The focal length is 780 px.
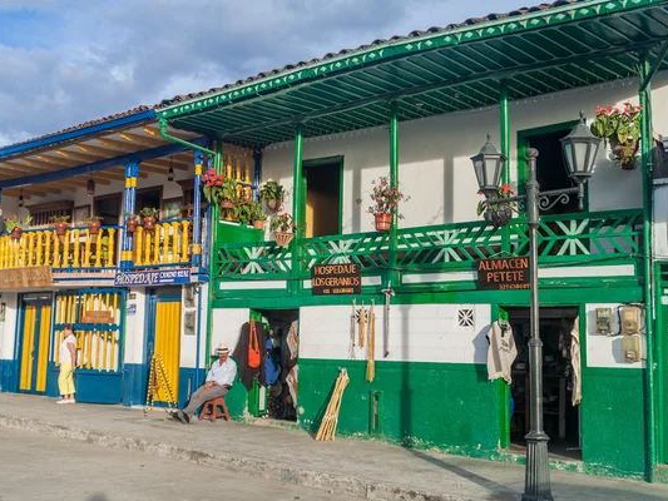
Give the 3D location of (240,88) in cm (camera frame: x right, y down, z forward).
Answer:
(-154, -267, 1280)

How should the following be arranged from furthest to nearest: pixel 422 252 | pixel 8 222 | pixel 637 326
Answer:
pixel 8 222 > pixel 422 252 > pixel 637 326

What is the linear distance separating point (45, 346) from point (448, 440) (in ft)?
35.2

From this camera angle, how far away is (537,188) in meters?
8.21

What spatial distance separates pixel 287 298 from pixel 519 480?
5437 millimetres

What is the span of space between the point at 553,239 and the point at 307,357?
185 inches

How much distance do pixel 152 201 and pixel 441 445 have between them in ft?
33.5

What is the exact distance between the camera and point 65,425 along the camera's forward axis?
13075 mm

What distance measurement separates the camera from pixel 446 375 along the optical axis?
1131 cm

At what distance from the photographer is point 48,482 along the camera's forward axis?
896cm

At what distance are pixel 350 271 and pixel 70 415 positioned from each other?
6.07m

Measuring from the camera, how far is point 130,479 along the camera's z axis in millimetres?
9440

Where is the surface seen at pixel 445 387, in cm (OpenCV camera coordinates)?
(161, 198, 1130)

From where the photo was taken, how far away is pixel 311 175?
15.2 m

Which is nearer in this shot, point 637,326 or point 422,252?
point 637,326

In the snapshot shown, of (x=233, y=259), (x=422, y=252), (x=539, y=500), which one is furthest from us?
(x=233, y=259)

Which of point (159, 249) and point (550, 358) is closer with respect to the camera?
point (550, 358)

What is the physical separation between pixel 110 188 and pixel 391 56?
10.4 m

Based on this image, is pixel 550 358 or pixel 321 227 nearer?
pixel 550 358

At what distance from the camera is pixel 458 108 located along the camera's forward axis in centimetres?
1278

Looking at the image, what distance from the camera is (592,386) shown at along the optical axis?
394 inches

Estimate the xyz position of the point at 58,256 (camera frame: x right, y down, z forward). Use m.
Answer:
(-5.89, 0.12, 16.58)

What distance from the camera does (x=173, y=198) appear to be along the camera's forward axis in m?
17.6
